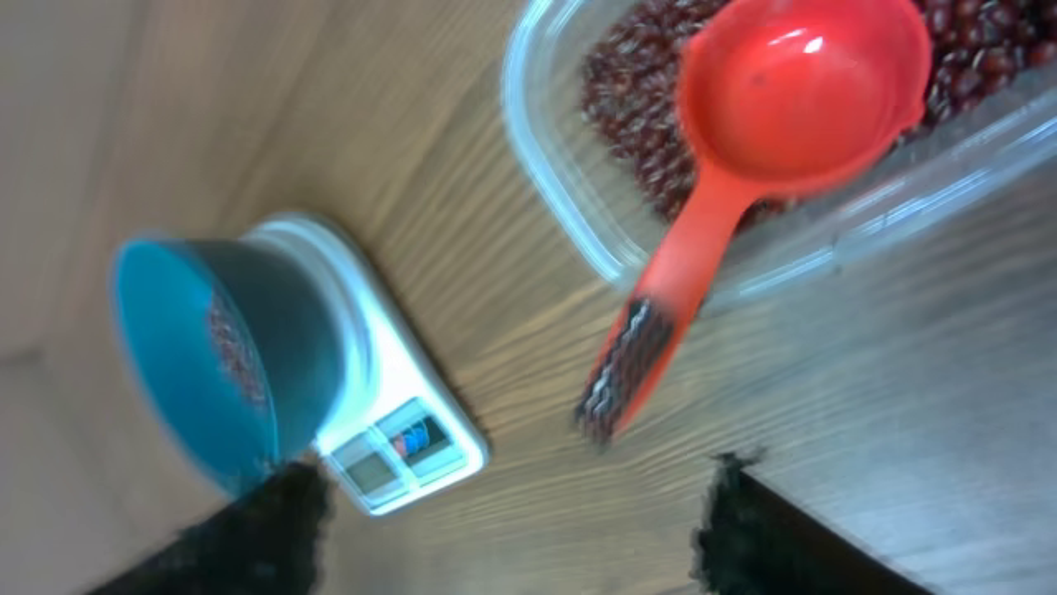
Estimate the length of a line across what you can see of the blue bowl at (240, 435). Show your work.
Actual size ≈ 13.8 cm
Edges: (162, 239), (302, 450)
Size in the image = √((302 − 162)² + (450 − 239)²) = 253 px
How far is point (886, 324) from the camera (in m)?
0.20
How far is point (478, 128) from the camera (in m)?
0.28
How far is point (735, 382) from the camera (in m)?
0.24
